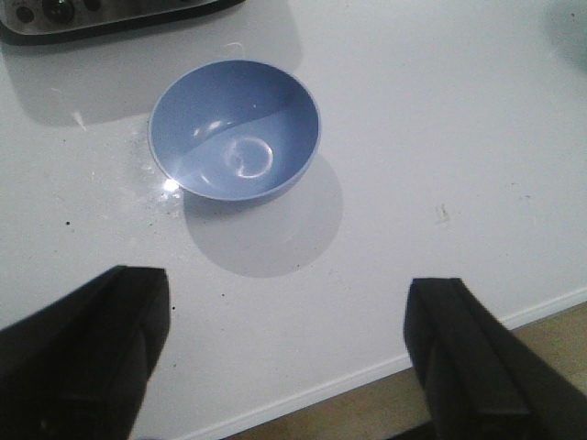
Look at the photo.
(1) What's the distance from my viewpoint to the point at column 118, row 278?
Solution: 10.2 cm
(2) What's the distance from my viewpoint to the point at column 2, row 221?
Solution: 37.4 cm
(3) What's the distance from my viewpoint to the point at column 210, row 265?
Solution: 36.1 cm
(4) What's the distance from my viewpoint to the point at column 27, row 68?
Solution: 44.7 cm
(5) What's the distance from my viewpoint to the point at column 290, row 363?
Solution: 33.0 cm
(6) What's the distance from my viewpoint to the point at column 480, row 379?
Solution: 7.6 cm
